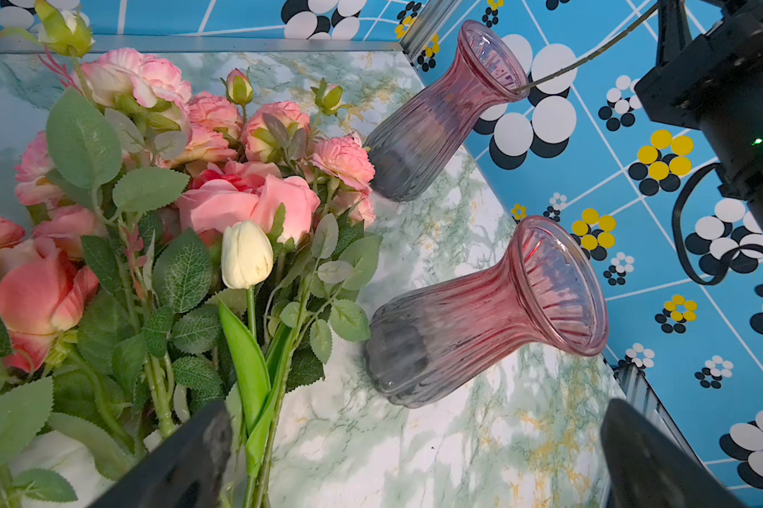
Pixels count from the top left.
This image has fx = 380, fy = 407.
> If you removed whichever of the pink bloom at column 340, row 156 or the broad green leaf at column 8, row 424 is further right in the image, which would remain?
The broad green leaf
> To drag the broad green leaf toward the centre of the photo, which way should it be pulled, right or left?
Right
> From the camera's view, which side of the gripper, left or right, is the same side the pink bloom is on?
Left
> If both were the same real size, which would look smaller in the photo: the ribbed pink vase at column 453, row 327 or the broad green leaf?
The ribbed pink vase
